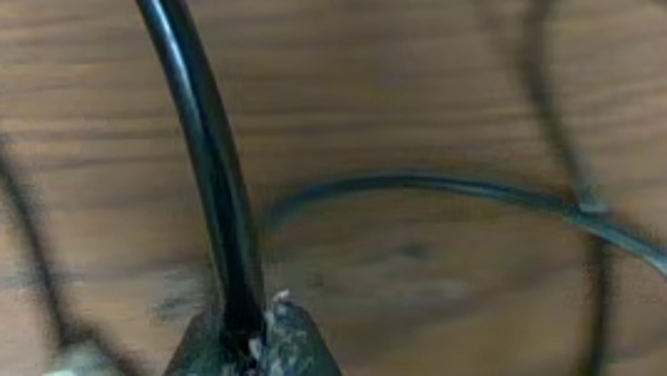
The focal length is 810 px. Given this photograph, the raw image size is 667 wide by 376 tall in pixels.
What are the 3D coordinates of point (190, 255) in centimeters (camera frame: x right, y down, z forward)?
(-3.7, 1.7, 20.4)

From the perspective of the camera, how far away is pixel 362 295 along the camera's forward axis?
8.42 inches

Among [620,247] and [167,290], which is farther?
[620,247]

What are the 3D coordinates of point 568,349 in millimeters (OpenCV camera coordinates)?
(61, 42, 226)

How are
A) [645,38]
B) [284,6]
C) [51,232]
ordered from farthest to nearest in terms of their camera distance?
[645,38] → [284,6] → [51,232]

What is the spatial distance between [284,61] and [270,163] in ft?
0.095

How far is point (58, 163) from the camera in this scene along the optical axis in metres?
0.199

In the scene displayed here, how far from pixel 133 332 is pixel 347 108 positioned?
0.266 feet

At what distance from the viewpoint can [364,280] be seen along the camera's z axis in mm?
215

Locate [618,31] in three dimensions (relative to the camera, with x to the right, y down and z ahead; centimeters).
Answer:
(8.4, -4.7, 24.7)

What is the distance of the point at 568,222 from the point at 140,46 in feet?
0.414

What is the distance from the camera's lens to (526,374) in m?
0.222

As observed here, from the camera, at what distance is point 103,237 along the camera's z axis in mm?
199

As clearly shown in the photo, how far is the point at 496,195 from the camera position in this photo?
228mm

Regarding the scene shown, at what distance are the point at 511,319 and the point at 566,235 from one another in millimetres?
29

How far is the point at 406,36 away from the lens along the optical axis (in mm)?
229

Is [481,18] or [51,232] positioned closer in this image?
[51,232]

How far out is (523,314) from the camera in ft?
0.736

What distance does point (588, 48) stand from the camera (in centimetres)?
24.4

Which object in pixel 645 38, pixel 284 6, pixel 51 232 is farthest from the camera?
pixel 645 38

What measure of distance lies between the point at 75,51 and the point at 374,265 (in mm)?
96

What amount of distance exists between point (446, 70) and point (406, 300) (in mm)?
65
